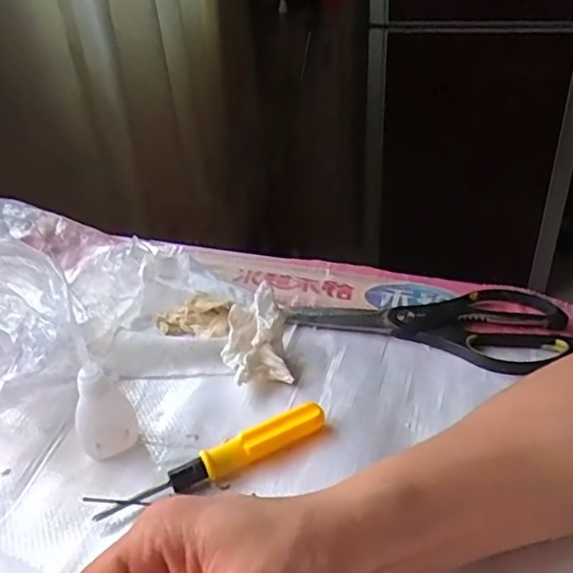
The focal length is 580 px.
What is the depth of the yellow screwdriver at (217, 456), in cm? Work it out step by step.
Edges: (94, 516), (324, 417)
True size across the view ≈ 14.9 cm
Size in the image = √((324 - 94)² + (516 - 417)²) = 250 px
Distance from the camera = focal length · true size / size in the image = 580 · 14.9 / 250 = 34.6 cm
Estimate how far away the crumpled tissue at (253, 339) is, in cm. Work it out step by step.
Edges: (264, 280), (283, 383)
True size across the view ≈ 7.3 cm
Size in the image = √((283 - 264)² + (383 - 280)²) = 105 px
Distance from the camera = focal length · true size / size in the image = 580 · 7.3 / 105 = 40.3 cm
